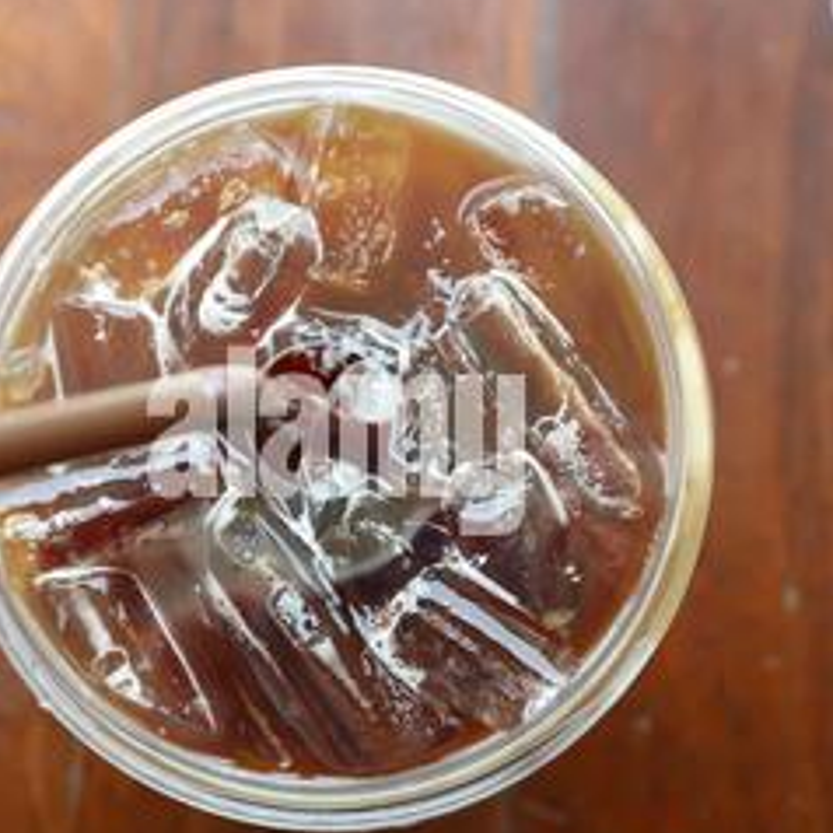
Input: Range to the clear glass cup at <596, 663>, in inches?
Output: approx. 14.1 in
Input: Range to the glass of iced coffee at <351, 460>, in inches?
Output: approx. 14.0 in
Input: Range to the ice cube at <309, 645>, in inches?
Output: approx. 14.0 in
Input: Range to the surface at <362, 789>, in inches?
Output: approx. 14.2 in
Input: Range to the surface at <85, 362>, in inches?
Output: approx. 14.2 in
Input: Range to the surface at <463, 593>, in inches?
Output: approx. 14.1 in
